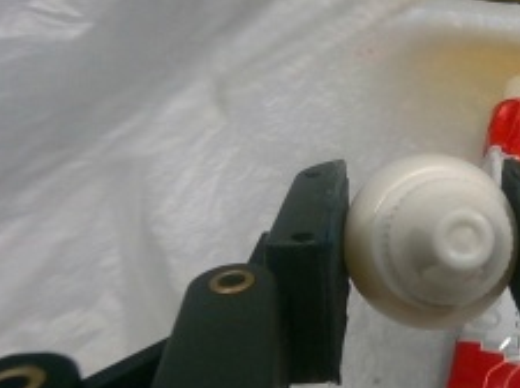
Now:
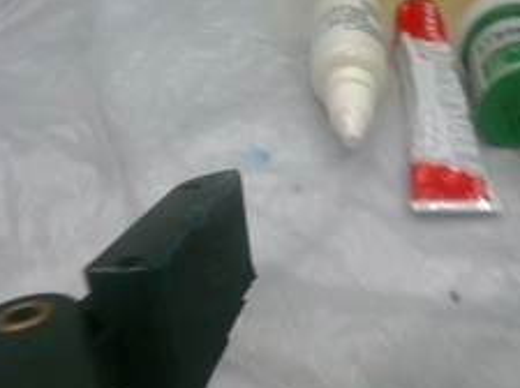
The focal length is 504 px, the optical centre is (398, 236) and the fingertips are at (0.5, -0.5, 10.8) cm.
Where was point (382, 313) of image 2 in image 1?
out of view
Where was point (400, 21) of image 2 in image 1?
[494, 131]
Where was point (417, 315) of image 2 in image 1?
out of view
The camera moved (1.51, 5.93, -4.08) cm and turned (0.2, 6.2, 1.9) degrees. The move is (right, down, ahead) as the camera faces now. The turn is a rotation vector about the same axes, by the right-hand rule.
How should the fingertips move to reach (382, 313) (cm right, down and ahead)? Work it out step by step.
Match in image 1: out of view, so can't triangulate
Depth ≈ 15.8 cm
Right of the camera = (x − centre x) × depth ÷ focal length = (382 − 398) × 15.8 ÷ 504 = -0.5 cm
Down from the camera = (y − centre y) × depth ÷ focal length = (313 − 236) × 15.8 ÷ 504 = 2.4 cm
Offset = (right, down, depth) − fingertips = (-0.5, 2.4, 15.8) − (0.5, -0.5, 10.8) = (-1.0, 2.9, 5.0) cm
Between the fingers? no
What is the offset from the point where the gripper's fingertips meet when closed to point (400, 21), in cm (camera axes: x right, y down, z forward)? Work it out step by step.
Match in image 1: (494, 131)
Lens distortion: small
Without the rotation = (494, 131) rotated by (-0.2, -6.2, -1.9) degrees = (435, 132)
Shift in y = 132 − 21 = 111 px
Pixels from centre = 132 − 236 = -104 px
Depth = (focal length × move down − pixels from centre × move ahead) ÷ shift = (504 × 5.93 − (-104) × (-4.08)) ÷ 111 = (2988.72 − 424.32) ÷ 111 = 2564.4 ÷ 111 = 23.1 cm
Right of the camera = (x − centre x) × depth ÷ focal length = (400 − 398) × 23.1 ÷ 504 = 0.1 cm
Down from the camera = (y − centre y) × depth ÷ focal length = (21 − 236) × 23.1 ÷ 504 = -9.9 cm
Offset = (right, down, depth) − fingertips = (0.1, -9.9, 23.1) − (0.5, -0.5, 10.8) = (-0.4, -9.4, 12.3) cm
Between the fingers? no
